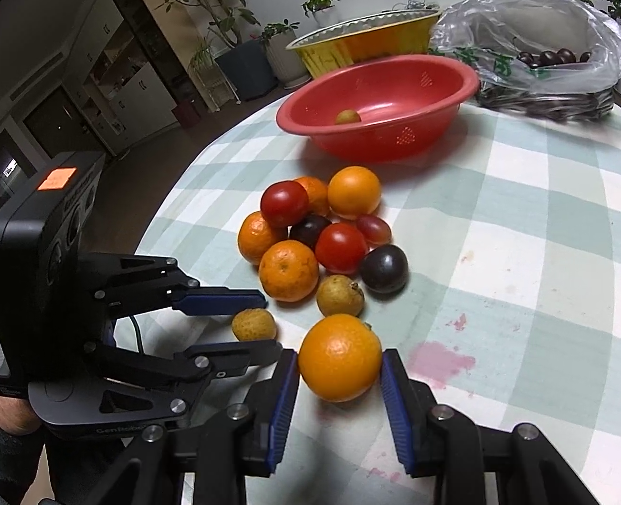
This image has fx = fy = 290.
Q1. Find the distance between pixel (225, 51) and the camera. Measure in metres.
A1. 2.118 m

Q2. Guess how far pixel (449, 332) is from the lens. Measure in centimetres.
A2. 13.6 cm

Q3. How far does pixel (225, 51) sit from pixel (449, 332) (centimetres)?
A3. 285.8 cm

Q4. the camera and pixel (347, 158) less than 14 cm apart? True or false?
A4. false

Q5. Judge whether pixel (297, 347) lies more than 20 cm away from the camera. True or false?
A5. false

